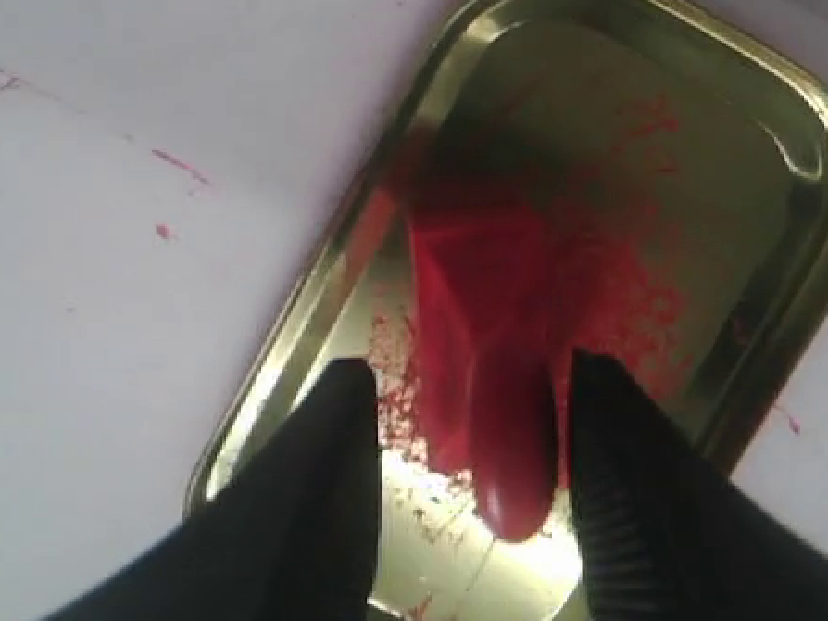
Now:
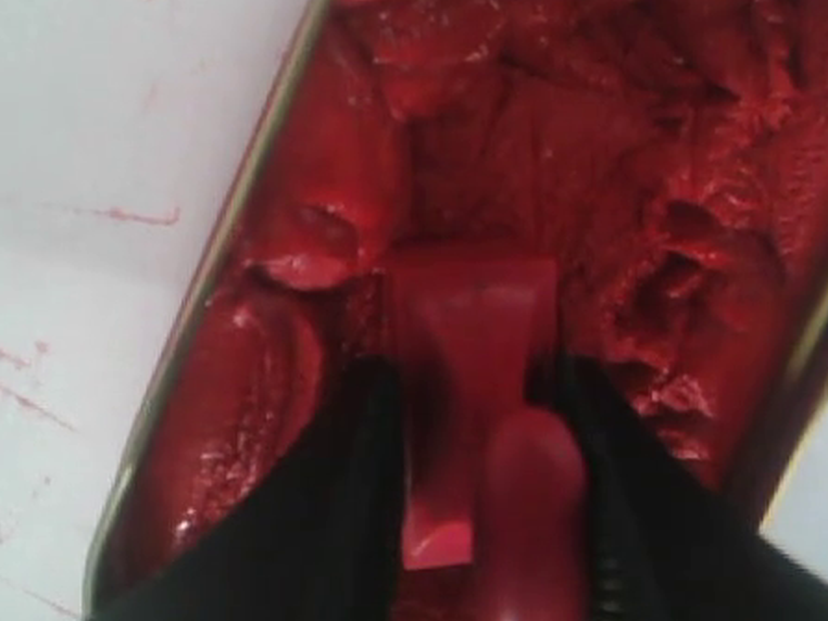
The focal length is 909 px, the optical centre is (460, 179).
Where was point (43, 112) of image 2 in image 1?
out of view
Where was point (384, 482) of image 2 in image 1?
on the gripper
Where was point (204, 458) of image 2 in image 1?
out of view
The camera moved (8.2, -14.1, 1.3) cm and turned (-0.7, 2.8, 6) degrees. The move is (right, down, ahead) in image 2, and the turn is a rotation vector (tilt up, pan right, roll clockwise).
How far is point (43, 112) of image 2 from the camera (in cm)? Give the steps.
Match in image 1: out of view, so can't triangulate
Depth: about 12.5 cm
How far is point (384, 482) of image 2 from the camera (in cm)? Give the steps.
Match in image 1: it moves with the camera, so can't triangulate
Depth: about 8.5 cm
